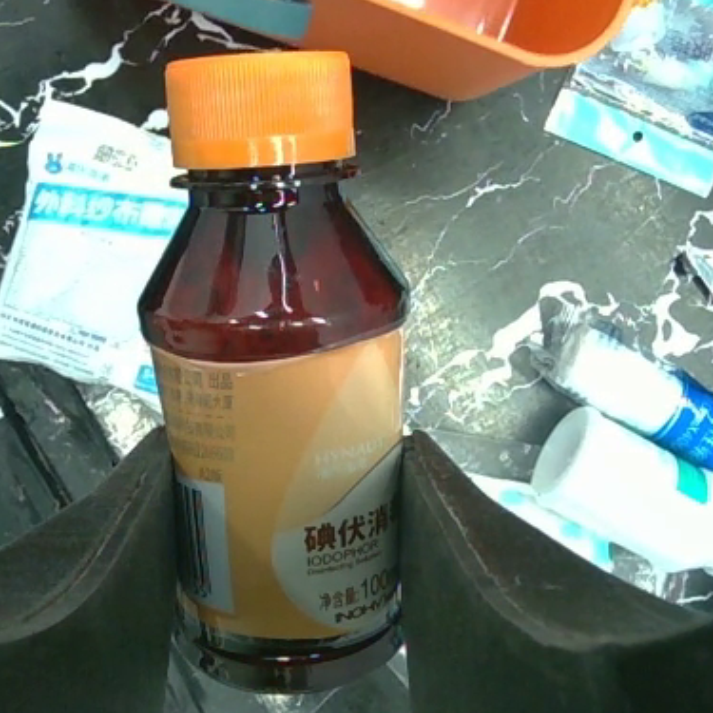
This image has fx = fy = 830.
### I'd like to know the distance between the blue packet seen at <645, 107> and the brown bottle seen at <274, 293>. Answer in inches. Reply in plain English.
As the crow flies, the blue packet seen at <645, 107> to the brown bottle seen at <274, 293> is 12.1in.

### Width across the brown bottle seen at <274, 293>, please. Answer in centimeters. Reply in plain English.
The physical width of the brown bottle seen at <274, 293> comes out to 3.7cm.

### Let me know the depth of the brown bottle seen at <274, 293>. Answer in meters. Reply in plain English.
The brown bottle seen at <274, 293> appears at a camera distance of 0.116m.

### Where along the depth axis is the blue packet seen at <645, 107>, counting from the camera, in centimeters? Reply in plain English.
The distance between the lens and the blue packet seen at <645, 107> is 36.4cm.

